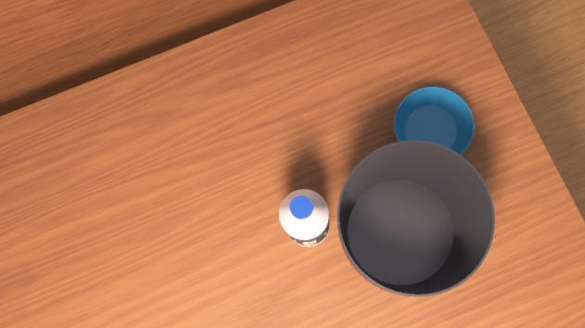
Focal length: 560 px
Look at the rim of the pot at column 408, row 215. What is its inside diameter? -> Roughly 198 mm
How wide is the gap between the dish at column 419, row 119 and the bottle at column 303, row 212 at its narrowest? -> Roughly 159 mm
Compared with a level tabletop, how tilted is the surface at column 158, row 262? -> Roughly 0°
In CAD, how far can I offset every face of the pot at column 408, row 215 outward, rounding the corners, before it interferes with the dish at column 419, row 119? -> Roughly 21 mm
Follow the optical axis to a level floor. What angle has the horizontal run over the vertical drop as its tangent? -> Roughly 14°
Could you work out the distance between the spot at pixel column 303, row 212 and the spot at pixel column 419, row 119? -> Roughly 321 mm
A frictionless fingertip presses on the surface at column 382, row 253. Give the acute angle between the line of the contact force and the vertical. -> Roughly 0°
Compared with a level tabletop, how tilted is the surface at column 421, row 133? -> Roughly 0°
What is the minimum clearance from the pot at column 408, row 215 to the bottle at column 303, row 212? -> Roughly 12 mm
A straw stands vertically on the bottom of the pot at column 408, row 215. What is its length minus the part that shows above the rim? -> Roughly 176 mm
